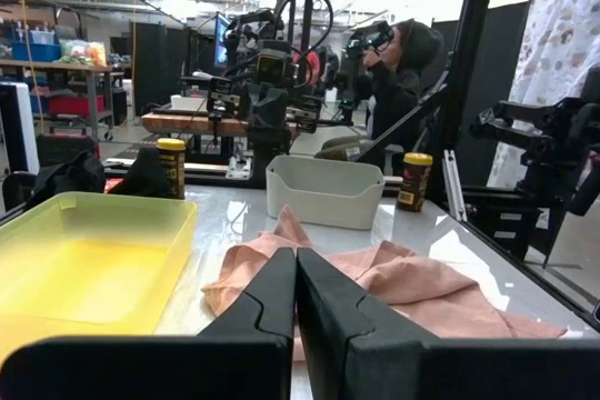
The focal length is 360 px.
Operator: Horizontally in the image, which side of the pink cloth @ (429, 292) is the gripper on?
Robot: left
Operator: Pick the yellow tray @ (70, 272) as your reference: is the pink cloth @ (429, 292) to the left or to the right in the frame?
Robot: right
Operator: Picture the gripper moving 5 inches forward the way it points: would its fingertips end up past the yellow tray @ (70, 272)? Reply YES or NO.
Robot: NO
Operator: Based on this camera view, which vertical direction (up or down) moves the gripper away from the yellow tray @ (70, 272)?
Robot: up
